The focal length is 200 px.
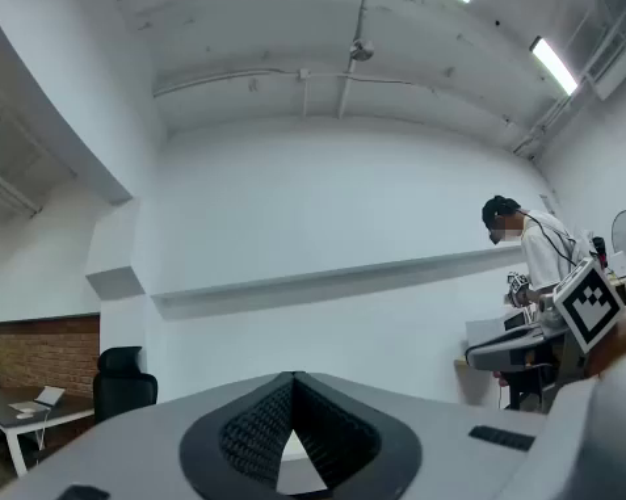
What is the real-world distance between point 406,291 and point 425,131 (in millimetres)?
1980

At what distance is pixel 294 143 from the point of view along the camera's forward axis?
5.361 ft

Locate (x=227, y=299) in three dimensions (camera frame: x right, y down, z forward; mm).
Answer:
(-547, 317, 1170)

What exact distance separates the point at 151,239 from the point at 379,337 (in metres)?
1.667

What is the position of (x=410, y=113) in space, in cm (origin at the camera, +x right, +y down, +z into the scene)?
(114.4, -159.5, 201.4)

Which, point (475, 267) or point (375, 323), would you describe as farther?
point (475, 267)

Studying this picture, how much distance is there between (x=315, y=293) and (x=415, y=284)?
2.497 feet

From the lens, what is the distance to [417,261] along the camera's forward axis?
137.2 centimetres

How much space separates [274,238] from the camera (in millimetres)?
1220

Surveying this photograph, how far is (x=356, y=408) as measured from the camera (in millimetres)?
64

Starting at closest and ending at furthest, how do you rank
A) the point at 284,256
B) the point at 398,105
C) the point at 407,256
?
the point at 284,256 → the point at 407,256 → the point at 398,105

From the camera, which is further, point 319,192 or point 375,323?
point 319,192

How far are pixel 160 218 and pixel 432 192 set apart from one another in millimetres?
2188

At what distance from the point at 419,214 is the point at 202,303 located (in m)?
1.701

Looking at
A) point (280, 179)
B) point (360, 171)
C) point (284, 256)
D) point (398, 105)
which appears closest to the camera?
point (284, 256)

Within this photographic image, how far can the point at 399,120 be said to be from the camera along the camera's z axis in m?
2.088

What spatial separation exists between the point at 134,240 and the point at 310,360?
1296mm

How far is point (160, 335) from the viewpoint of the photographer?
96.6 cm

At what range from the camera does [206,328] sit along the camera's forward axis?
107.4 centimetres

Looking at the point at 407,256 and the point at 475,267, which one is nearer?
the point at 407,256

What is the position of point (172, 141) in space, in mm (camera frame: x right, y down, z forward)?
(-1318, -1100, 1542)

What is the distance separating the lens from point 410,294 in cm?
136.1

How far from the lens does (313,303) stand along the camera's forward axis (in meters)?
1.240
